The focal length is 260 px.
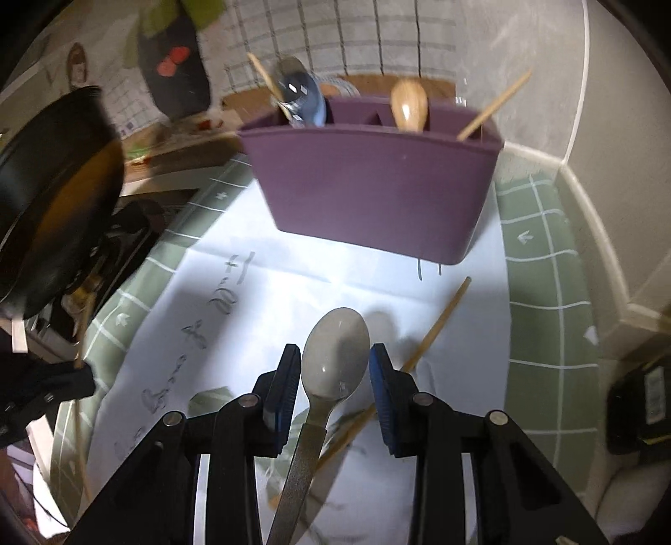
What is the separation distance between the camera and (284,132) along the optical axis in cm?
14.6

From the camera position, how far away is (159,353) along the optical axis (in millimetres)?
177

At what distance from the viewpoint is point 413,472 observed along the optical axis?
0.369ft

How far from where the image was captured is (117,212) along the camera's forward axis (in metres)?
0.242

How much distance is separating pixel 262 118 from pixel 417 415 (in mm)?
230

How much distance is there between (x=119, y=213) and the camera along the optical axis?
24.4 centimetres

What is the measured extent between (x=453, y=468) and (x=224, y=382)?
157mm

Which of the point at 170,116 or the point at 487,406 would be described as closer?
the point at 487,406

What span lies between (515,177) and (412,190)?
0.601ft

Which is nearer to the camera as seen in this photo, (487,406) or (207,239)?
(487,406)

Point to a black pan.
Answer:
(50, 196)

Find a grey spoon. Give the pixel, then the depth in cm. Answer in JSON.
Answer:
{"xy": [333, 364], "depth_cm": 12.5}

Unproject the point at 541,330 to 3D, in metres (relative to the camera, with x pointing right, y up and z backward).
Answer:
(0.151, -0.034, -0.141)

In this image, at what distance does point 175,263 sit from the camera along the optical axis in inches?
9.05

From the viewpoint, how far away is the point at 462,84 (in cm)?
18.0

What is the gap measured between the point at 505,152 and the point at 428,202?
0.167 meters

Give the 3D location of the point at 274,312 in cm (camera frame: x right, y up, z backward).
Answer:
(-4.4, -2.1, -18.8)

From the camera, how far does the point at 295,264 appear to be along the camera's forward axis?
211 millimetres

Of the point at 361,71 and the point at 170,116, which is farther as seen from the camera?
the point at 170,116

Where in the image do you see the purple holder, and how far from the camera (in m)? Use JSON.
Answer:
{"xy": [373, 193], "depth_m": 0.165}
